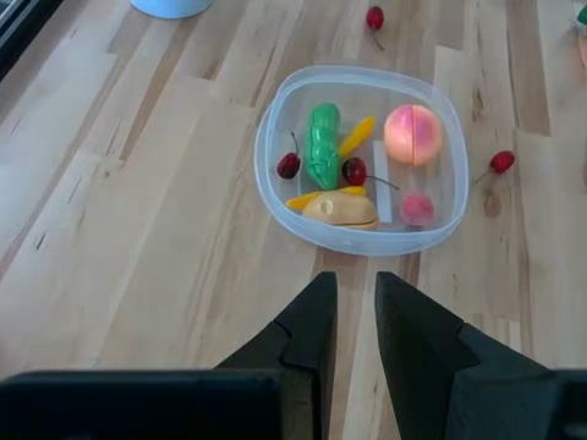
width of the peach-coloured ball near (412,126) in scene - 5 cm
